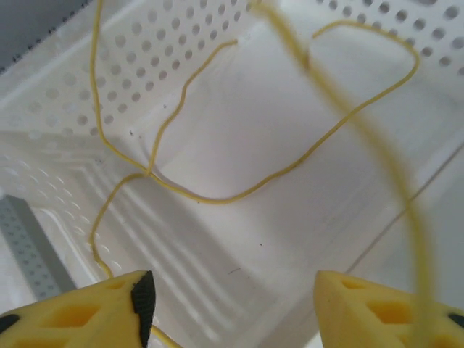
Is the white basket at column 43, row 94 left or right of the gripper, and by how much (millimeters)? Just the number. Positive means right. -126
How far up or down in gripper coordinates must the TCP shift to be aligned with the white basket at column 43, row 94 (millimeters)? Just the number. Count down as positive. -40
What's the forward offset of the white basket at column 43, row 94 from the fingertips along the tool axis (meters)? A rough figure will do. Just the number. 0.13
